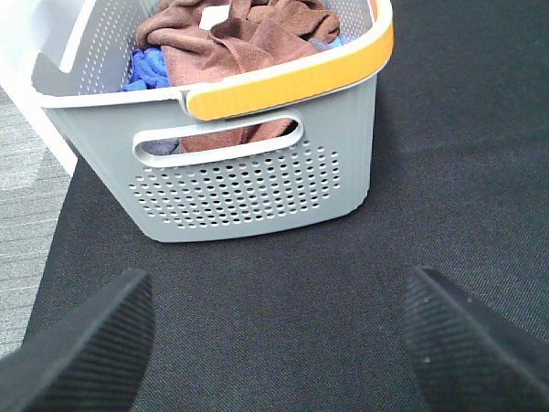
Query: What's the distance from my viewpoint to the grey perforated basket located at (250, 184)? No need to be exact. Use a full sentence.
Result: From the lens, the grey perforated basket located at (250, 184) is about 36 cm away.
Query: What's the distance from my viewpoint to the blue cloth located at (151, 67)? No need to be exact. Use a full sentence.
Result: From the lens, the blue cloth located at (151, 67) is about 49 cm away.
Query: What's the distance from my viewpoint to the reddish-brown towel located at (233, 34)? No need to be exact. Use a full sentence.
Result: From the lens, the reddish-brown towel located at (233, 34) is about 49 cm away.
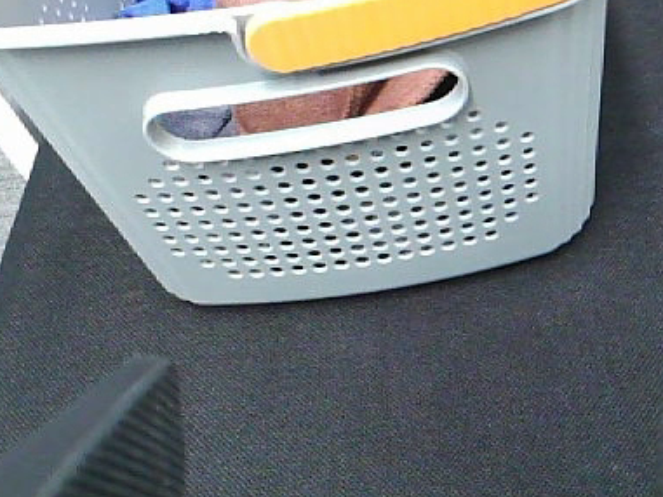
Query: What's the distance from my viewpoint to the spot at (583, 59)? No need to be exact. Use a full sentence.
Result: From the lens, the spot at (583, 59) is about 32 cm away.
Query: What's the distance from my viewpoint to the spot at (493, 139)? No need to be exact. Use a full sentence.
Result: From the lens, the spot at (493, 139) is about 34 cm away.
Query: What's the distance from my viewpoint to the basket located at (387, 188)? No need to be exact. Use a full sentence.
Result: From the lens, the basket located at (387, 188) is about 36 cm away.
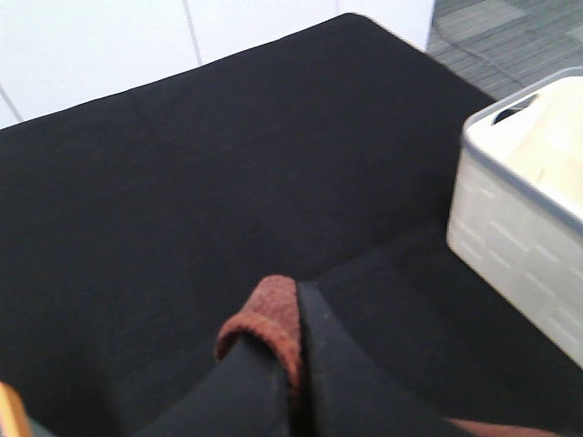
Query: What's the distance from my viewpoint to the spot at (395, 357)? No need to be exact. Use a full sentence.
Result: From the lens, the spot at (395, 357) is about 57 cm away.
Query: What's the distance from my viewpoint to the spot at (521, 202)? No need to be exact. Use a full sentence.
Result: From the lens, the spot at (521, 202) is about 50 cm away.
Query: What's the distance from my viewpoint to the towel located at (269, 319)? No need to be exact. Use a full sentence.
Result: From the lens, the towel located at (269, 319) is about 10 cm away.
